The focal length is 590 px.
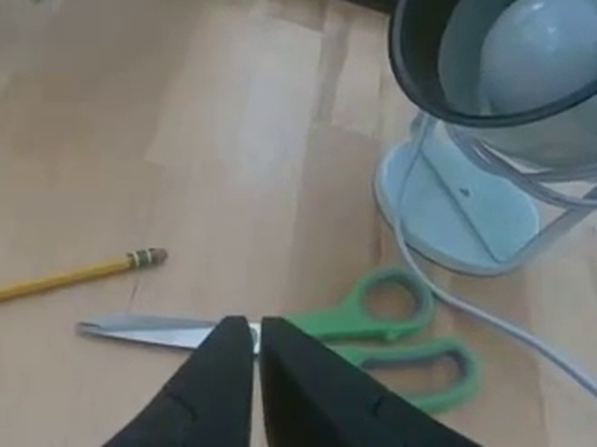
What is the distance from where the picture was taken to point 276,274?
12.40 inches

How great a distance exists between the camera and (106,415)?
0.237m

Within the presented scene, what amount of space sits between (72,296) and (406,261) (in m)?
0.186

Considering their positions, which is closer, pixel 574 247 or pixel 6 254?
pixel 6 254

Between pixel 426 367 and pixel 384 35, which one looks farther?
pixel 384 35

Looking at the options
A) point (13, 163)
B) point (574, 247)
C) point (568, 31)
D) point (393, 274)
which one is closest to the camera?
point (568, 31)

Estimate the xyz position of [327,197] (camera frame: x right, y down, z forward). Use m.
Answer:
(0.016, -0.015, 0.364)

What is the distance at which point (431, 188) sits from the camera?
38.2 cm

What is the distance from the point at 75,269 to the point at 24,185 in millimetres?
60

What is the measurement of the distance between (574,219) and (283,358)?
11.23 inches

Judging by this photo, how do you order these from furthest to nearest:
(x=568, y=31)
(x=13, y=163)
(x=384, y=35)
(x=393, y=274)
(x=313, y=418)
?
1. (x=384, y=35)
2. (x=393, y=274)
3. (x=13, y=163)
4. (x=568, y=31)
5. (x=313, y=418)

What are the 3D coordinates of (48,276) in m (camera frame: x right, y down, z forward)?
(-0.117, 0.025, 0.262)

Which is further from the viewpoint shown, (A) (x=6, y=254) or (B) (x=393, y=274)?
(B) (x=393, y=274)

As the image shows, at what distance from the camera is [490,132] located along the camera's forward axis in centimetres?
26.0

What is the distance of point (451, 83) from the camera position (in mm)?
297

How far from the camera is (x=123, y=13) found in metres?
0.412

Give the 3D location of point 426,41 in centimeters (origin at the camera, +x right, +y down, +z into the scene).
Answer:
(5.9, -8.7, 30.3)

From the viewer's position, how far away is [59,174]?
30.7 cm

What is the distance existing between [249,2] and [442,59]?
21.9 cm

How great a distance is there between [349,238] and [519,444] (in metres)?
0.133

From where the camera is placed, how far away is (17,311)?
25.0cm

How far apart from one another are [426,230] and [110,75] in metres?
0.217

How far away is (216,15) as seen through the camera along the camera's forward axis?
44.5 cm
